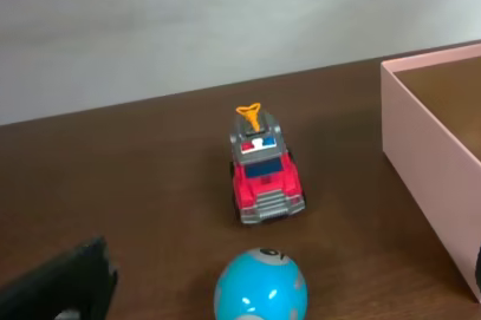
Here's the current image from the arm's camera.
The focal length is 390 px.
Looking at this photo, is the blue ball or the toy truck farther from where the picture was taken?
The toy truck.
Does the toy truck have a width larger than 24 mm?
Yes.
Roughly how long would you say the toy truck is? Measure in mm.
109 mm.
